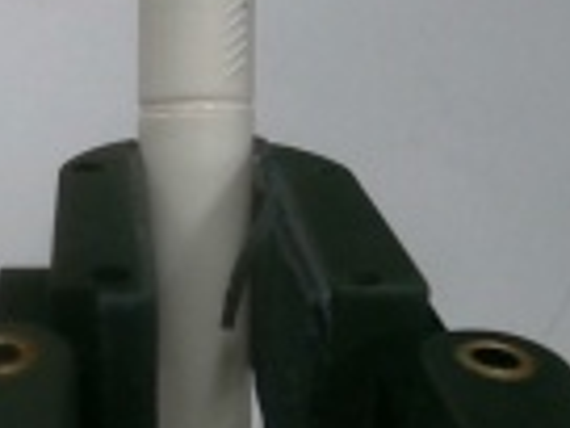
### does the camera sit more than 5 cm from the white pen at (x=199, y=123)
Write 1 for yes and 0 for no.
1

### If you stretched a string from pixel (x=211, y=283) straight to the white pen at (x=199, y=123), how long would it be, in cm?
1.8 cm

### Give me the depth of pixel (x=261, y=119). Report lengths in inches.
12.8 in

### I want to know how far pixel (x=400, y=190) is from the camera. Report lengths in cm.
31.6 cm

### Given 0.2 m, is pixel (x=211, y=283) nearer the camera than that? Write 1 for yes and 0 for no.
1

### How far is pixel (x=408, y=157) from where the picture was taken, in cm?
32.8 cm

